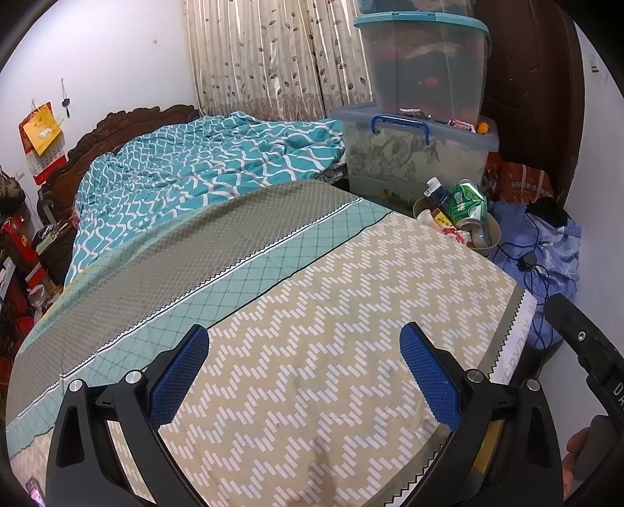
Checking: how far is point (238, 330) from my camera right now?
28.4 centimeters
Is point (316, 62) nearer the camera than point (255, 429), or is it the reverse?
point (255, 429)
How far does point (309, 287) lie from the point of view of this shot?
32.7 centimeters
Tell me which of point (114, 344) and point (320, 205) sits nearer to the lens.
point (114, 344)
Please tell me the depth of point (369, 176) as seen from the camera.
65.2 centimeters
